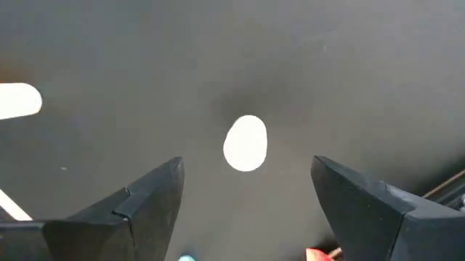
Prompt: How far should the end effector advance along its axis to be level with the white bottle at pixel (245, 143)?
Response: ~6.1 cm

